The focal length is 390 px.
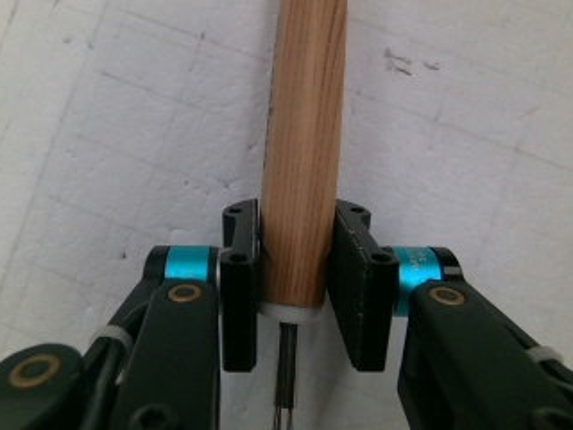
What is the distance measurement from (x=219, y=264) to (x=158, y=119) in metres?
0.057

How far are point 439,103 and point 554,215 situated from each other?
4.4 cm

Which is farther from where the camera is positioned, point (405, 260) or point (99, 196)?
point (99, 196)

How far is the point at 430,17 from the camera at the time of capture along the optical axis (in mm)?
112

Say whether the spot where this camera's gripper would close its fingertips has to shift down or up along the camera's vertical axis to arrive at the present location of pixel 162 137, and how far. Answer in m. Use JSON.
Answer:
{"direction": "up", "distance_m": 0.030}

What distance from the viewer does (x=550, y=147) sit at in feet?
0.371

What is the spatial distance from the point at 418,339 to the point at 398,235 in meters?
0.048

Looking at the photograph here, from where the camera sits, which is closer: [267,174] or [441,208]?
[267,174]

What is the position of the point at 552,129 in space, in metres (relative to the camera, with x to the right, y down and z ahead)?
(0.073, -0.024, 0.113)

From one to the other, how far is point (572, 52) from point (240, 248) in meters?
0.109

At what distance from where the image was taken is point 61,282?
0.106 m

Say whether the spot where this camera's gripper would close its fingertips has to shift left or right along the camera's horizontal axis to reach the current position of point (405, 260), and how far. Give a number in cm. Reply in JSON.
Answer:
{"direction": "right", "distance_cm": 2.2}

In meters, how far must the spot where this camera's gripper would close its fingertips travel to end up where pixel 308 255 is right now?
0.036

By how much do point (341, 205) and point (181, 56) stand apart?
0.207 ft

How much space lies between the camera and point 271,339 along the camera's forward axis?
4.18 inches

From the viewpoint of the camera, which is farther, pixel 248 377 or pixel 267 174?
pixel 248 377

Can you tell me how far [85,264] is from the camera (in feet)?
0.350

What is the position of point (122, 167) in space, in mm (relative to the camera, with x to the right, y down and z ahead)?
(-47, -14, 108)

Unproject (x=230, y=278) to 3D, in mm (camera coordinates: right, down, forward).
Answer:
(-10, 11, 68)

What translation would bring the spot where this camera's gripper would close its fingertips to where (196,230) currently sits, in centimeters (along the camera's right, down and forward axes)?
(-2.6, -0.3, -0.6)

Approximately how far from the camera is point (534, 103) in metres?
0.113

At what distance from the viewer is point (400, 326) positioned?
0.100 m

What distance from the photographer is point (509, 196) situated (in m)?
0.112

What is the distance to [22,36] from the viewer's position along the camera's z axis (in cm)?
10.6
